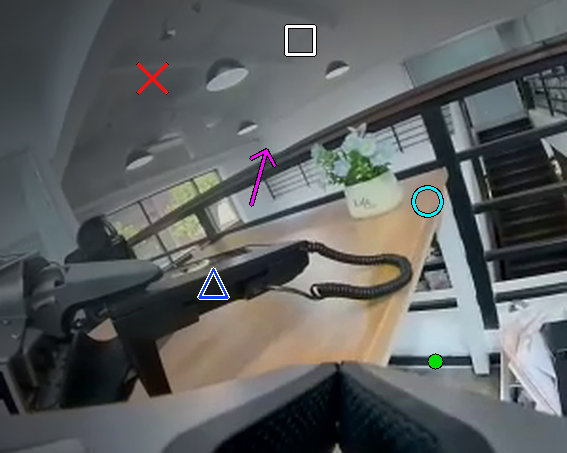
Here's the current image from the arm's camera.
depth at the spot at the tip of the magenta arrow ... 7.2 m
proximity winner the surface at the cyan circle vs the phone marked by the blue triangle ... the phone marked by the blue triangle
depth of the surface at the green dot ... 1.0 m
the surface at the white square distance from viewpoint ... 5.3 m
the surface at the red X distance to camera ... 4.2 m
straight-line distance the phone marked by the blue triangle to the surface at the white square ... 6.4 m
